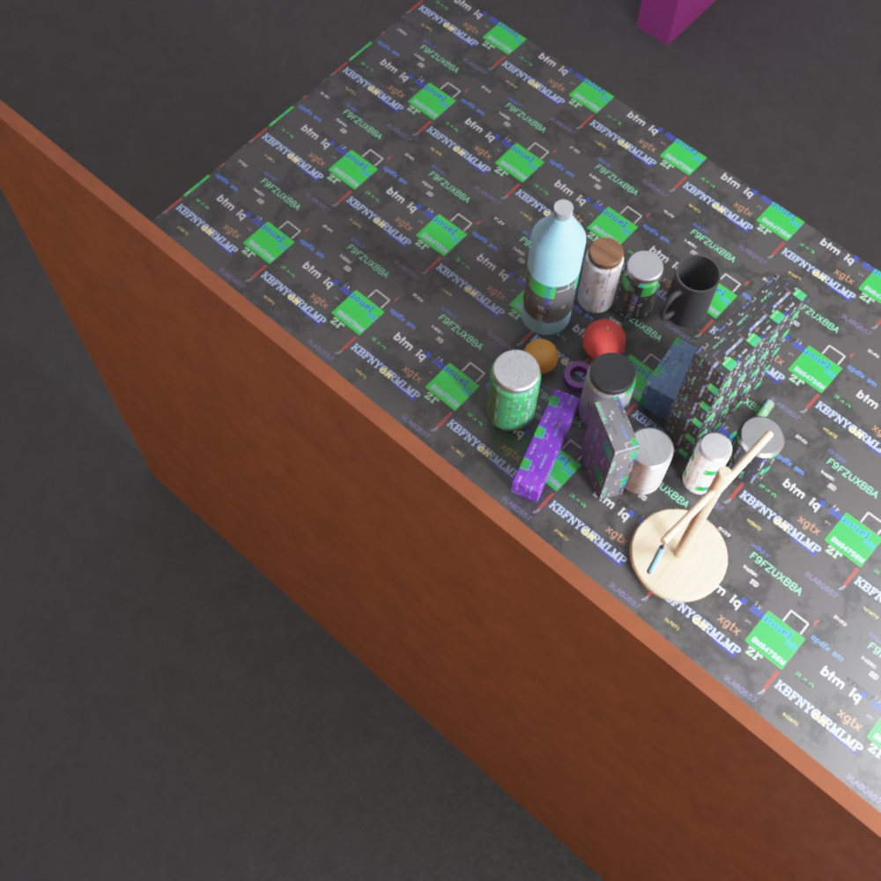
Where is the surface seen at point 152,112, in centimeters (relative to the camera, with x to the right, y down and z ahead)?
(-81.4, -92.9, 330.8)

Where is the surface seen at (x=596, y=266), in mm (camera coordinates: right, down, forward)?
(263, -292, 1964)

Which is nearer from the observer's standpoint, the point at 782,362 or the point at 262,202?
the point at 782,362

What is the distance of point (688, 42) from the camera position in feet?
11.279

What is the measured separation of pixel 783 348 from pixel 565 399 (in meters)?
0.417

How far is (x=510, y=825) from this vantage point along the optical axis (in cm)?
248.4

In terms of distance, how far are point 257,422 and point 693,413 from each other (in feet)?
2.222

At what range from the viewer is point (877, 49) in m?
3.432

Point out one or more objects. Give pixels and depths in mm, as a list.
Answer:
- can (649, 461): 1844 mm

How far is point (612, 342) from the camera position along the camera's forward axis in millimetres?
1993

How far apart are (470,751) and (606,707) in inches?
39.69

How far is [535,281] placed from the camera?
1940 millimetres

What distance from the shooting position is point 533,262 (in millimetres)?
1904

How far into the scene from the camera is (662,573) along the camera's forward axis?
186.5 cm

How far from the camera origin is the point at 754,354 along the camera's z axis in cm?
176.1

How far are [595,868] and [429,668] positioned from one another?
2.067 feet

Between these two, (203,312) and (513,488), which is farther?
(513,488)

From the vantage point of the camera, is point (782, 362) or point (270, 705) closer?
point (782, 362)
